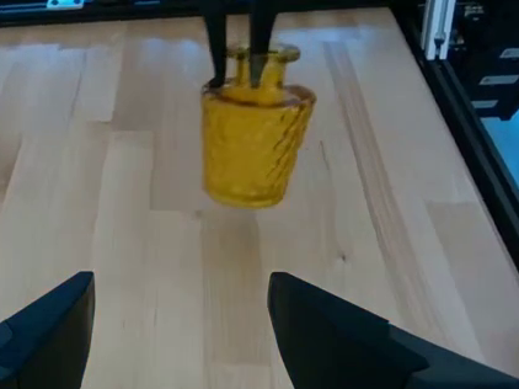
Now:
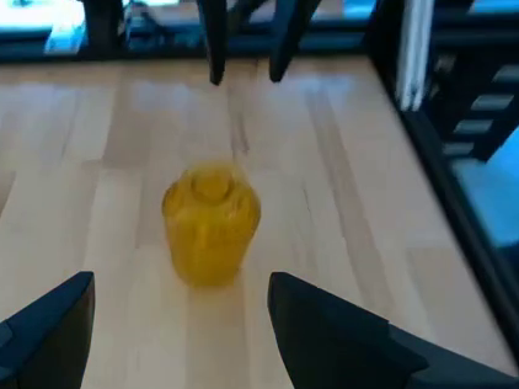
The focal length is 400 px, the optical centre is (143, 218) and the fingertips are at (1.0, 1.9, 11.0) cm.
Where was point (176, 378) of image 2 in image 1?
[193, 338]
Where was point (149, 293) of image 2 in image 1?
[165, 256]
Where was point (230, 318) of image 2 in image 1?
[248, 278]
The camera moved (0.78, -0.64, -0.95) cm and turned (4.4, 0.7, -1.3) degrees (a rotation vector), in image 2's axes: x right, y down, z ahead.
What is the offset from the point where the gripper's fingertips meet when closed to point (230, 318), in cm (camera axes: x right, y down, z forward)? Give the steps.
In image 1: (248, 278)
Lens distortion: small
Corrected for the turn = (248, 278) rotated by (-4.4, -0.7, 1.3) degrees = (243, 312)
Parallax in x = 243 − 230 = 13 px
Pixels from centre = 243 − 143 = 100 px
Depth = (focal length × move right − pixels from centre × move ahead) / parallax = (400 × 0.78 − 100 × (-0.95)) / 13 = (312 − (-95)) / 13 = 407 / 13 = 31.3 cm
Right of the camera = (x − centre x) × depth / focal length = (230 − 143) × 31.3 / 400 = 6.8 cm
Down from the camera = (y − centre y) × depth / focal length = (318 − 218) × 31.3 / 400 = 7.8 cm
From the fingertips = (right, down, depth) − fingertips = (6.8, 7.8, 31.3) − (1.0, 1.9, 11.0) = (5.8, 5.9, 20.3) cm
Would the fingertips close on that exact spot? no
